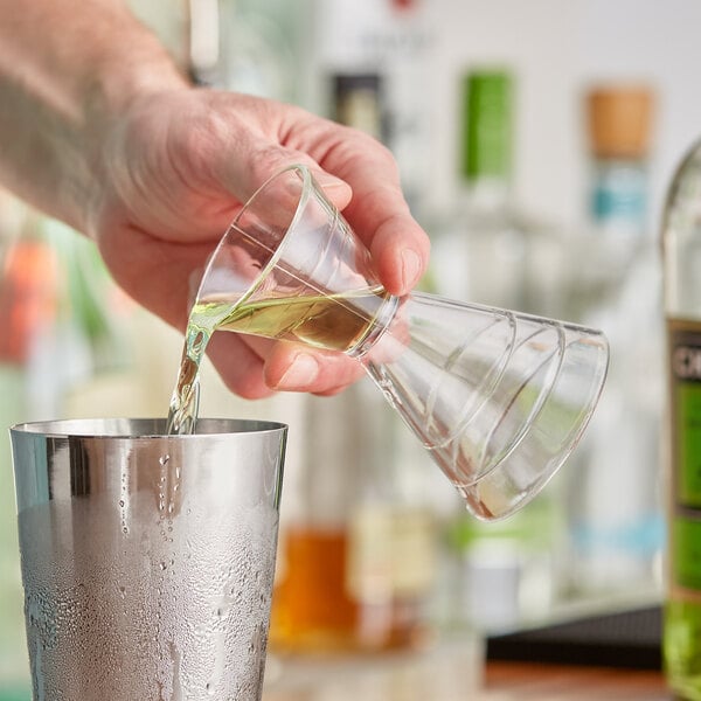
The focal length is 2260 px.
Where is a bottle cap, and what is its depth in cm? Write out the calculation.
Pixel: (486, 124)
Edges: (485, 175), (488, 70)
Span in the image = sqrt((488 - 485)^2 + (175 - 70)^2) = 105 px
True span: about 5.2 cm
Distance = focal length * true span / span in the image = 2260 * 5.2 / 105 = 111.9 cm
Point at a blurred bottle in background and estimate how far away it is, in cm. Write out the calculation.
Pixel: (354, 498)
Edges: (354, 647), (359, 77)
Span in the image = sqrt((359 - 354)^2 + (647 - 77)^2) = 570 px
True span: about 27.1 cm
Distance = focal length * true span / span in the image = 2260 * 27.1 / 570 = 107.4 cm
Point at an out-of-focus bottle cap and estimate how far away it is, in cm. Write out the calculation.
Pixel: (619, 120)
Edges: (617, 157), (622, 85)
Span in the image = sqrt((622 - 617)^2 + (157 - 85)^2) = 72 px
True span: about 3.7 cm
Distance = focal length * true span / span in the image = 2260 * 3.7 / 72 = 116.1 cm
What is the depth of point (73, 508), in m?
0.673
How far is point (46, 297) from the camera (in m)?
1.042
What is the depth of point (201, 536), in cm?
67.3
